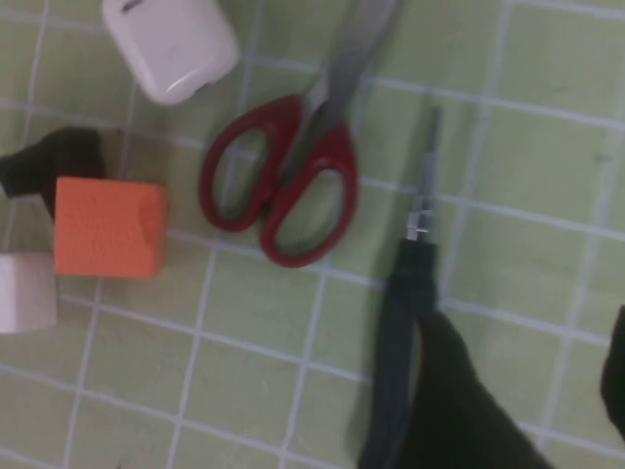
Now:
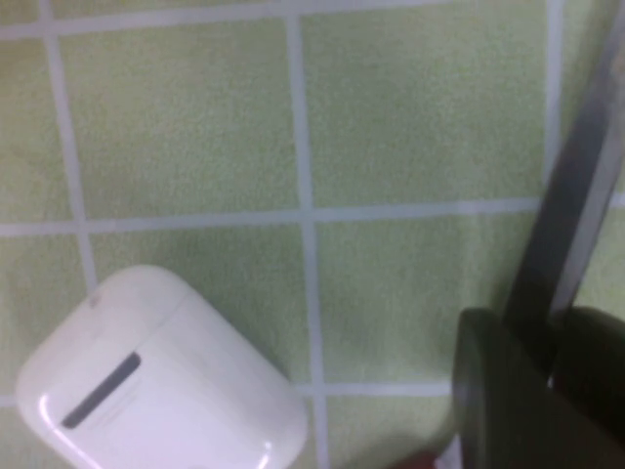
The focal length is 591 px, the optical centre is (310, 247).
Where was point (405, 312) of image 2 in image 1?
[325, 36]
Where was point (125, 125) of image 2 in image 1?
out of view
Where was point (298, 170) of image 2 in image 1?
out of view
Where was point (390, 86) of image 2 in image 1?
out of view
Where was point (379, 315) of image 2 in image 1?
[312, 35]
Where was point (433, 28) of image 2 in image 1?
out of view
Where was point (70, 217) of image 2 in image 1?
out of view
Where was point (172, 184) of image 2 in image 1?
out of view
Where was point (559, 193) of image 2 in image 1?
out of view
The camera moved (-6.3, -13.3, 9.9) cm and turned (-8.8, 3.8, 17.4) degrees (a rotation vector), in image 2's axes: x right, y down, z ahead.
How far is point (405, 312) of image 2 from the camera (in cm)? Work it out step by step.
In image 1: (325, 36)
Lens distortion: small
Without the rotation = (325, 36) rotated by (8.8, -3.8, -17.4) degrees = (203, -61)
Shift in y = -61 - 312 = -373 px
Pixels from centre = -61 - 247 = -308 px
Depth = (focal length · move down - pixels from centre · move ahead) / shift = (591 · (-13.3) - (-308) · 9.9) / (-373) = (-7860.3 - (-3049.2)) / (-373) = -4811.1 / (-373) = 12.9 cm
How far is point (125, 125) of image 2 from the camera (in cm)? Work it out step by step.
In image 1: out of view, so can't triangulate
Estimated depth ≈ 12.6 cm
